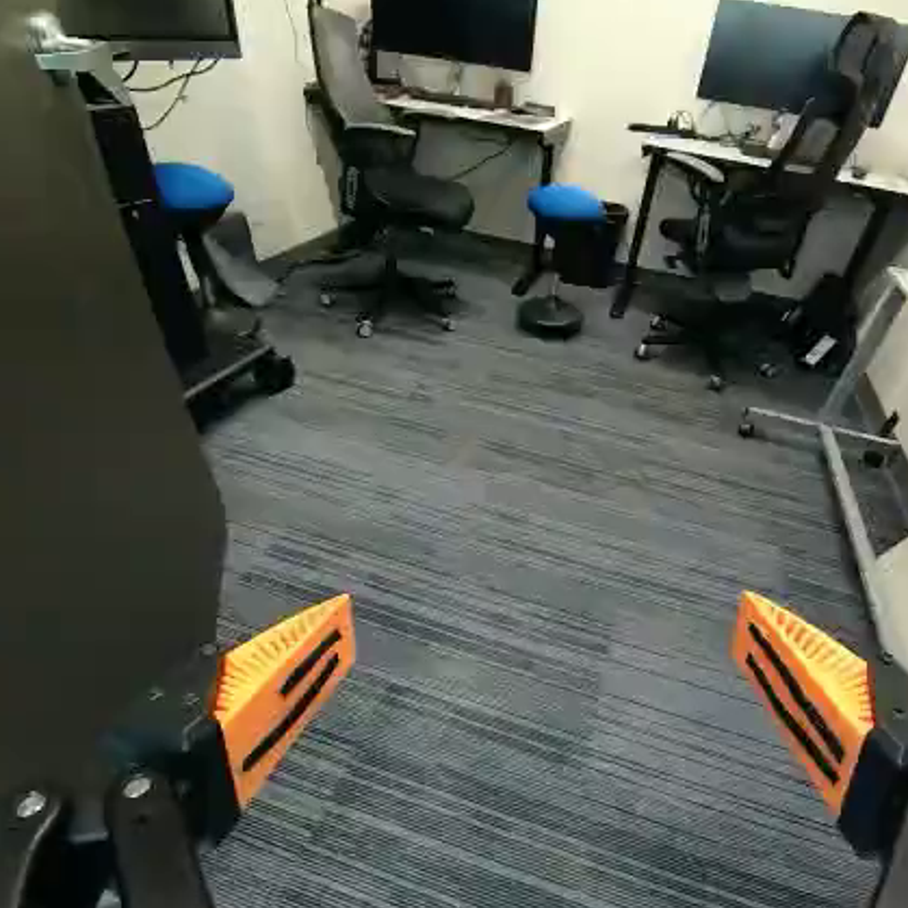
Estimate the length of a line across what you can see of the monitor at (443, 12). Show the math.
Real span ≈ 75.2 cm
Endpoints: (372, 3), (534, 24)
Span in pixels = sqrt((534 - 372)^2 + (24 - 3)^2) = 163 px
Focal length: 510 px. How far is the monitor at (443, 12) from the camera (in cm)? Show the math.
Depth = focal length * real span / span in pixels = 510 * 75.2 / 163 = 235.3 cm
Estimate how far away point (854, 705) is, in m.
0.122
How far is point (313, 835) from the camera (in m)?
0.876
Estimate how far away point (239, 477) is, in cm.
149.8
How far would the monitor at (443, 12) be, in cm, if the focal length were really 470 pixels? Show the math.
Depth = focal length * real span / span in pixels = 470 * 75.2 / 163 = 216.8 cm
